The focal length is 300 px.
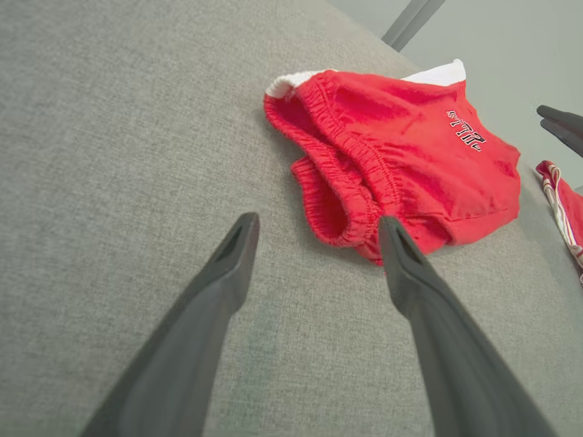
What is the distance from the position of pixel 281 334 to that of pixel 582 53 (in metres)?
0.911

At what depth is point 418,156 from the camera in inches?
7.10

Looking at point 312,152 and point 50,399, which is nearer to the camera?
point 50,399

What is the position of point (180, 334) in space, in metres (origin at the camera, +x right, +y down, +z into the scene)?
(-0.024, 0.025, 0.065)

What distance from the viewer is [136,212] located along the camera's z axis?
131 mm

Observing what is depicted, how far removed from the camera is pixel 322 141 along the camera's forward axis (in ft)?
0.574

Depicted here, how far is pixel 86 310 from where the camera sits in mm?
113

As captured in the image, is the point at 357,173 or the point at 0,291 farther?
the point at 357,173

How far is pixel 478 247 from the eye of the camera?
0.788 ft

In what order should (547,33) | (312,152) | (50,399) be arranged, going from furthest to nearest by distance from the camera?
(547,33) > (312,152) > (50,399)

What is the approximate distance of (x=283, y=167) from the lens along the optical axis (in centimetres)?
17.6

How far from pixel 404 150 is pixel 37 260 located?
7.30 inches

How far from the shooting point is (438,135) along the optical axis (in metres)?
0.255

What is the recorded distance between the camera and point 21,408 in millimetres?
99

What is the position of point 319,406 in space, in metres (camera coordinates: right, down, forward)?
(0.014, 0.093, 0.144)

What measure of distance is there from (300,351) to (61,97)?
0.163 m

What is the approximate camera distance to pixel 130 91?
149 mm

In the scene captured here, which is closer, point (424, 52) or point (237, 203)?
point (237, 203)

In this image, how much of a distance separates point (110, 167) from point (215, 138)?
5.4 centimetres

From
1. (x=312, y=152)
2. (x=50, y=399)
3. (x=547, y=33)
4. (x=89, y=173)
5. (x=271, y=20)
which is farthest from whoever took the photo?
(x=547, y=33)

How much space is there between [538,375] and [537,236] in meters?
0.155

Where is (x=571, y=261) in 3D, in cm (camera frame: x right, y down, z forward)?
(34.8, 5.4, 33.8)

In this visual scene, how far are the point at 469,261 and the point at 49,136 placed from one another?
27.4cm
